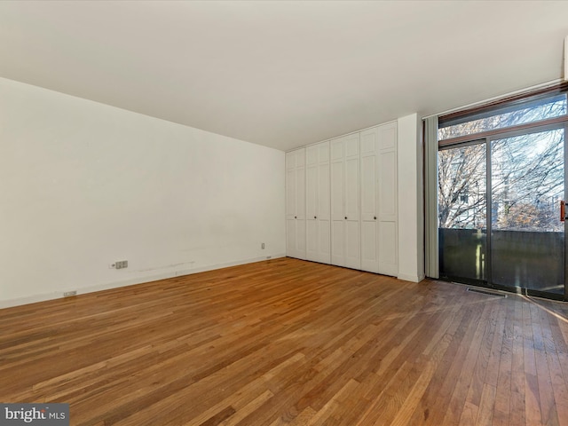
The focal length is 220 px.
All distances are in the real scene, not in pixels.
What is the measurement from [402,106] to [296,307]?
3320 millimetres

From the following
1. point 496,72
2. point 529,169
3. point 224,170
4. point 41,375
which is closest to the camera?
point 41,375

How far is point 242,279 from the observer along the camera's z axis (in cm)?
396

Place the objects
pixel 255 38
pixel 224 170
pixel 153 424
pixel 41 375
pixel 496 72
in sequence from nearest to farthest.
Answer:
pixel 153 424 < pixel 41 375 < pixel 255 38 < pixel 496 72 < pixel 224 170

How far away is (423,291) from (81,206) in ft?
16.8

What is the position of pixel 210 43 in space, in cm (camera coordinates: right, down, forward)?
(-70, -162, 215)

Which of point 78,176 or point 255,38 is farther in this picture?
point 78,176

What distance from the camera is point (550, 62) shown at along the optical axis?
243 centimetres

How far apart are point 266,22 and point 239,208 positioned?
3.63 meters

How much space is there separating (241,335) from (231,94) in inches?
117

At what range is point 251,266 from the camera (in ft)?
16.1

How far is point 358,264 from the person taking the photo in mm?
4480

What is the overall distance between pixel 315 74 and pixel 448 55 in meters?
1.36

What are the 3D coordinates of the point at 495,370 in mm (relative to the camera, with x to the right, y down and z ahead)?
(1520, 1131, 1608)

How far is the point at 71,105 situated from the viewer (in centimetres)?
318

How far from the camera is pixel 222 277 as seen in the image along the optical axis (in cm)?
408

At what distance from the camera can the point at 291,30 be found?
198 centimetres

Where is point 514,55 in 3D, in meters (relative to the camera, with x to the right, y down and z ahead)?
(2.39, -1.63, 2.32)

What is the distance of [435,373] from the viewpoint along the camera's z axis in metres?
1.59

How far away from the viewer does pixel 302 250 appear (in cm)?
565

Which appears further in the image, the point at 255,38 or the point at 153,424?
the point at 255,38

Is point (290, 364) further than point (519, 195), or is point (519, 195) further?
point (519, 195)

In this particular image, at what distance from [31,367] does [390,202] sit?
4666 millimetres
